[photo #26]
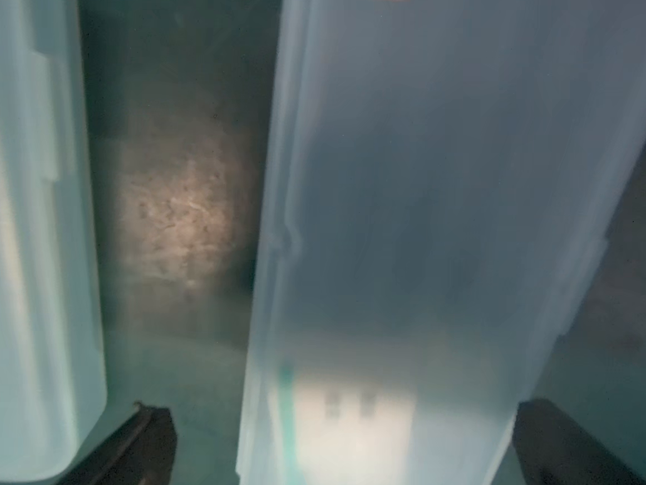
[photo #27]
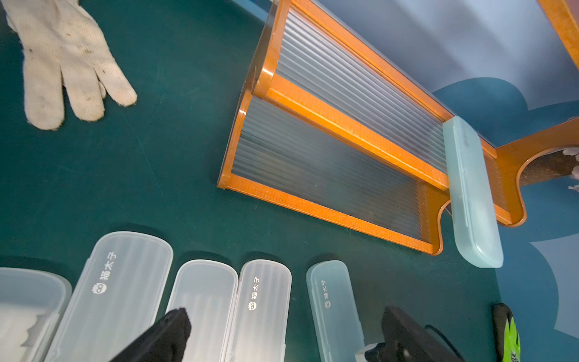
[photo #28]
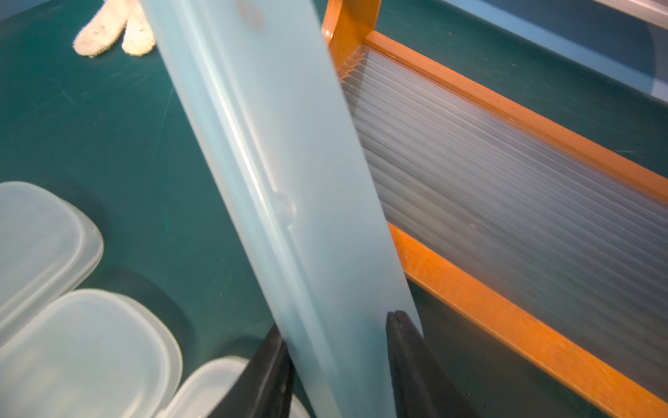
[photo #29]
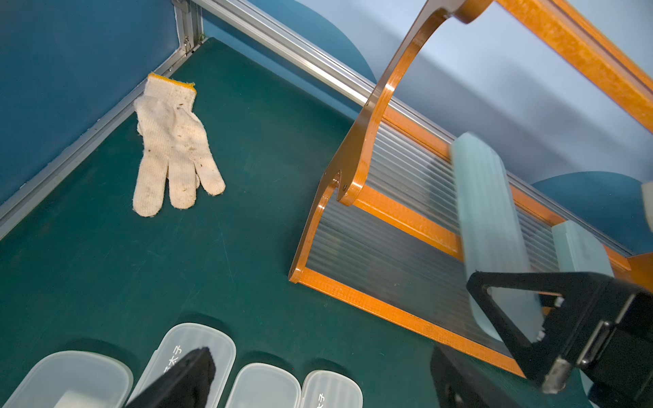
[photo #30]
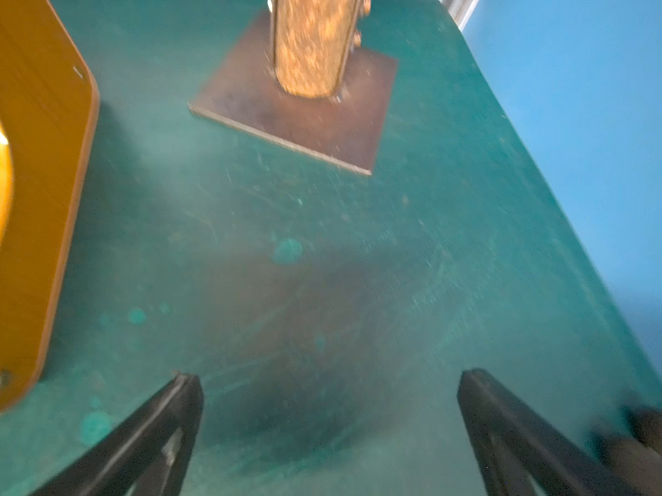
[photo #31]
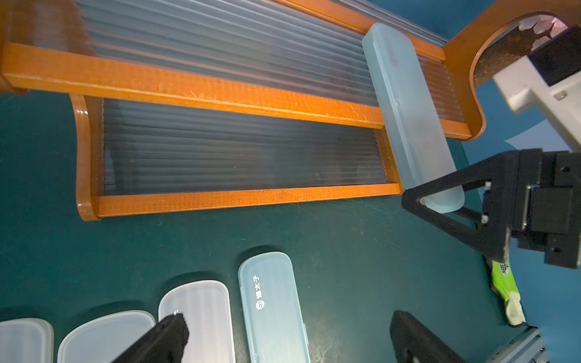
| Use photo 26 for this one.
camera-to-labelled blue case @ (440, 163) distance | 91 millimeters. |
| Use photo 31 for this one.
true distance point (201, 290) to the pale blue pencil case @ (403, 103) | 289 millimeters. |
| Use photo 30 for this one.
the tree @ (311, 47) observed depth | 207 millimeters. |
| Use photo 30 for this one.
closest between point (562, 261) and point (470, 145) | Point (562, 261). |
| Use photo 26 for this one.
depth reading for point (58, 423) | 118 millimeters. |
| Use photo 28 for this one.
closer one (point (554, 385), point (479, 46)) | Point (554, 385). |
